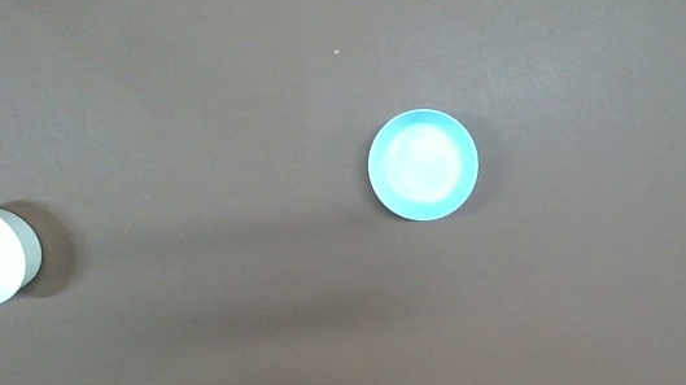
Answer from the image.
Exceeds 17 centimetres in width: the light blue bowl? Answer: no
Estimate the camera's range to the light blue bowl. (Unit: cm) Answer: I'd say 58.4 centimetres.
